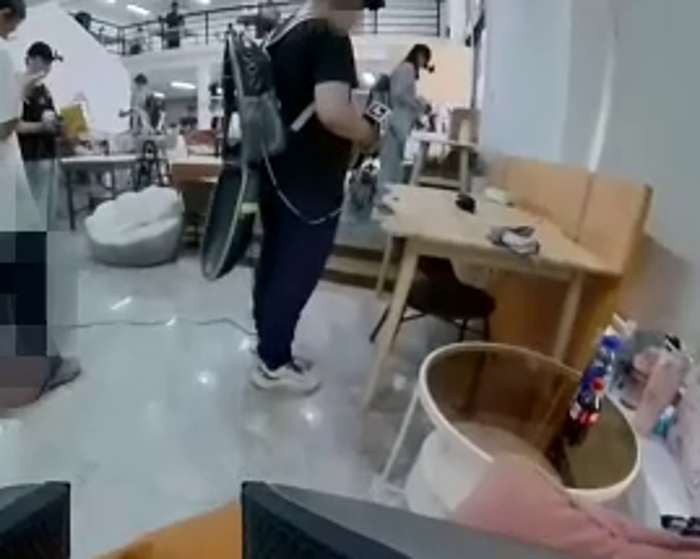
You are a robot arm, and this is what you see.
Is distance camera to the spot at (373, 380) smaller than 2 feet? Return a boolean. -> False
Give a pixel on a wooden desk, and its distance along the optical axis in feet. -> (516, 235), 4.3 feet
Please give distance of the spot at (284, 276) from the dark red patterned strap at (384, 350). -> No dark red patterned strap in this image
